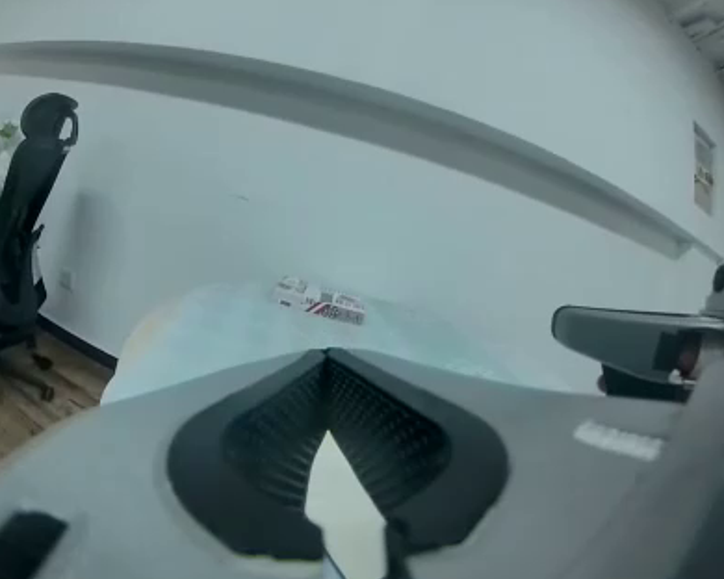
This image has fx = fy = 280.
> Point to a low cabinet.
I can't tell, because I don't see any low cabinet.
